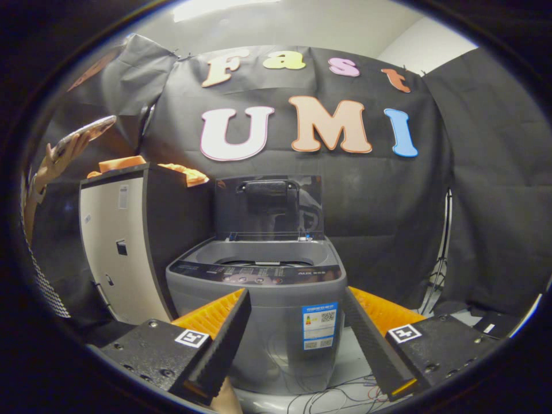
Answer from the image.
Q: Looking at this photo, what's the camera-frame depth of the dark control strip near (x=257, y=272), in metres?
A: Maybe 0.306 m.
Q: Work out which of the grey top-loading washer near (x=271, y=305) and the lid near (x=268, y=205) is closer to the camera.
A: Going with the grey top-loading washer.
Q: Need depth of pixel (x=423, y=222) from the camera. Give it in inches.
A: Estimated at 25.2 in.
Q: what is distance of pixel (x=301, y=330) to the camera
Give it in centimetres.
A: Around 24.6 cm.
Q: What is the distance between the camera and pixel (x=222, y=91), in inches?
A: 25.1 in, roughly.
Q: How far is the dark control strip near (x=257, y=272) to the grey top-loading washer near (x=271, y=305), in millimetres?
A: Looks like 75 mm.
